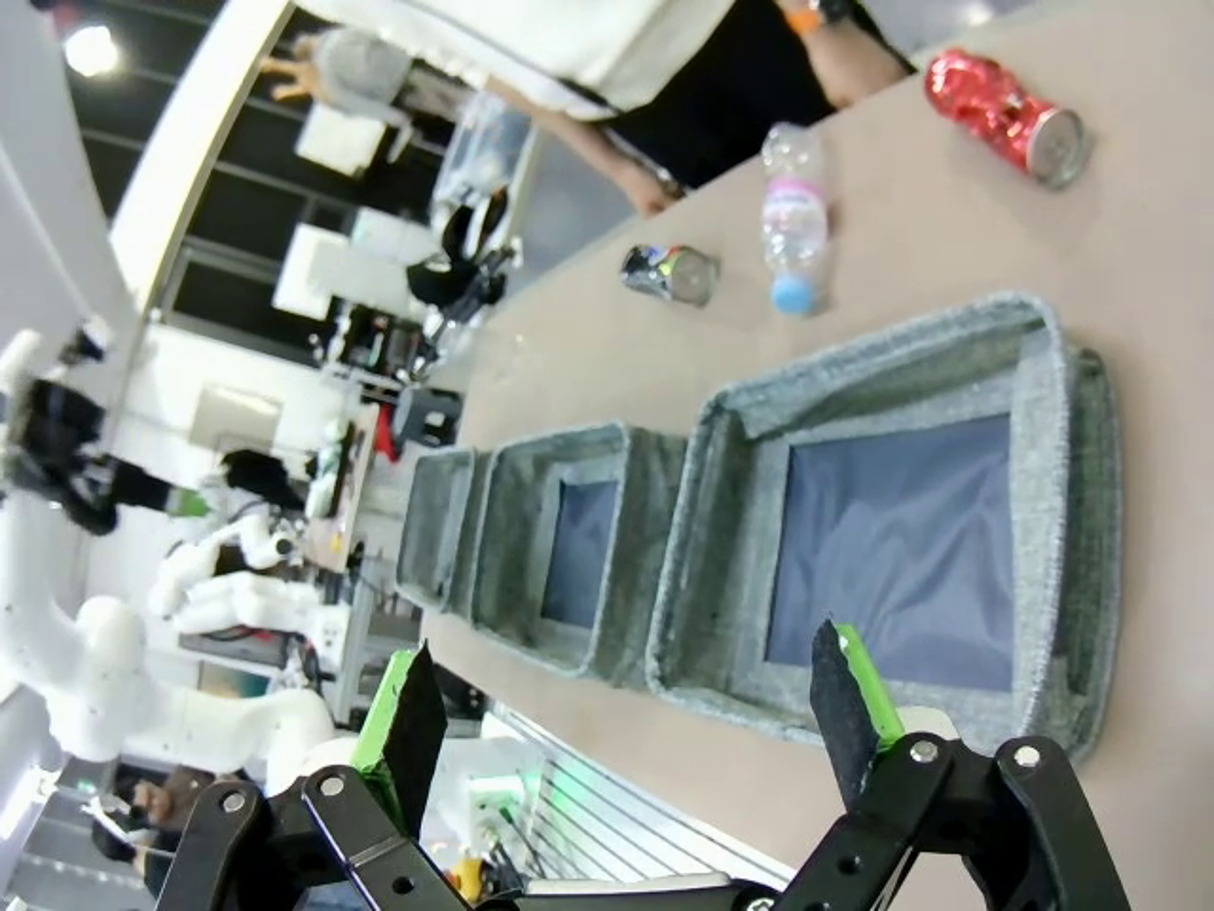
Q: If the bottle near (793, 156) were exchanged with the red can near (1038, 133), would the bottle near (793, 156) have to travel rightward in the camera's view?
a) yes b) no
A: a
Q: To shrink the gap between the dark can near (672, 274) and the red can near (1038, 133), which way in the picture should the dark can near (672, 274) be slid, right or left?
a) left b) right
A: b
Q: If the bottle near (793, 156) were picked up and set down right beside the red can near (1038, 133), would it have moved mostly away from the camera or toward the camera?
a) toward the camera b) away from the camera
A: a
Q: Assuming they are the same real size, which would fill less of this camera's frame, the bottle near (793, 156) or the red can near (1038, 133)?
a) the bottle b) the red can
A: a
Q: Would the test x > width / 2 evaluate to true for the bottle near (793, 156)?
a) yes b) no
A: a
